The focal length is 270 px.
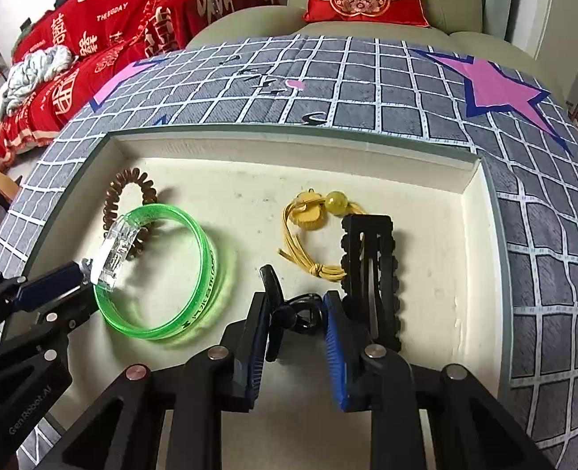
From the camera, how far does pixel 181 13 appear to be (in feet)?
1.897

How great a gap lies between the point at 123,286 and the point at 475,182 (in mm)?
225

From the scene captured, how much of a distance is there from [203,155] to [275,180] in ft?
0.201

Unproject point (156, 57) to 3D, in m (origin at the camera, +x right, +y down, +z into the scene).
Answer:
(-0.246, -0.325, 0.381)

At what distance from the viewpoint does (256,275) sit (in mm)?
142

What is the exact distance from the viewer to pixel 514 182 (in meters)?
0.154

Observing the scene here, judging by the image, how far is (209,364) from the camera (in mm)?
69

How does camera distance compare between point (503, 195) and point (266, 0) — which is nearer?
point (503, 195)

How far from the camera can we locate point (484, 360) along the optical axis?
0.295 ft

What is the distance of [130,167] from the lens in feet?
0.668

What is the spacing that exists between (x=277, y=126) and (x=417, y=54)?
26.6cm

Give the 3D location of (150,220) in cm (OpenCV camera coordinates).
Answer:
(-8.6, -0.9, 15.5)

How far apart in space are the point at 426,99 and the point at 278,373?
25.6 centimetres

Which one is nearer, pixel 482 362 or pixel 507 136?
pixel 482 362

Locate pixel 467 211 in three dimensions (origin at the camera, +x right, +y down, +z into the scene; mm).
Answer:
(109, -14, 140)

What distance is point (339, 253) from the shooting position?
0.467 feet

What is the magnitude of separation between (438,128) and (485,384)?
0.190m

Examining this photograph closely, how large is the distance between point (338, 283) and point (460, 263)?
72 millimetres

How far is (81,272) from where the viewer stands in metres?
0.146

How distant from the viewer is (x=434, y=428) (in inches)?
2.07

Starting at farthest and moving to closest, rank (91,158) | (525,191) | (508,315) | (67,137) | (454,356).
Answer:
(67,137) → (91,158) → (525,191) → (454,356) → (508,315)

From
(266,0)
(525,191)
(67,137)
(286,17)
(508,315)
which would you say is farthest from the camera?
(266,0)
